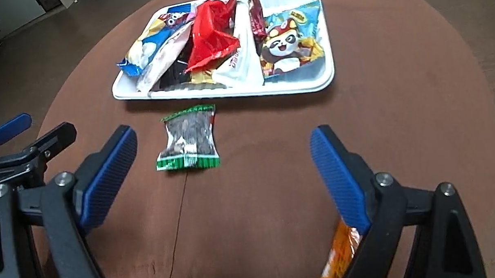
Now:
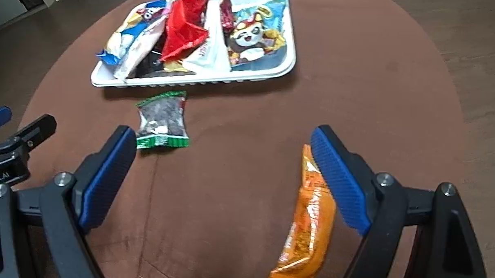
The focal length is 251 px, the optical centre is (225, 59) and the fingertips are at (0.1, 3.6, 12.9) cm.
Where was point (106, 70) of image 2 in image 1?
[127, 81]
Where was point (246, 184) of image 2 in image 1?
[282, 209]
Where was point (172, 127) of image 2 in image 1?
[201, 145]
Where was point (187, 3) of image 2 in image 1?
[214, 8]
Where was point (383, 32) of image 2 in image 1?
[421, 39]
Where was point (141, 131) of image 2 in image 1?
[168, 149]
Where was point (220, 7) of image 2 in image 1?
[250, 12]
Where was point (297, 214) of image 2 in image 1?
[337, 242]
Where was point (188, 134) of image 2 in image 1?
[219, 153]
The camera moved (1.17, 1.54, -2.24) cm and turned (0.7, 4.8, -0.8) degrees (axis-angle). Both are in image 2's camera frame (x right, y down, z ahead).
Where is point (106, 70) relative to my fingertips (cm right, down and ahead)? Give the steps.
In image 1: (127, 81)
Lens distortion: too large to triangulate
Estimated depth ~ 32.5 cm
Right of the camera ~ -16.8 cm
Down from the camera ~ 1.4 cm
Offset = (right, down, depth) - fingertips = (-16.8, 1.4, 32.5) - (0.1, 3.6, 12.9) = (-16.9, -2.2, 19.6) cm
Between the fingers? no
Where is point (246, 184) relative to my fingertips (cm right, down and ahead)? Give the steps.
In image 1: (282, 209)
Lens distortion: too large to triangulate
Estimated depth ~ 19.5 cm
Right of the camera ~ 1.8 cm
Down from the camera ~ 10.7 cm
Offset = (right, down, depth) - fingertips = (1.8, 10.7, 19.5) - (0.1, 3.6, 12.9) = (1.7, 7.1, 6.6) cm
Between the fingers? no
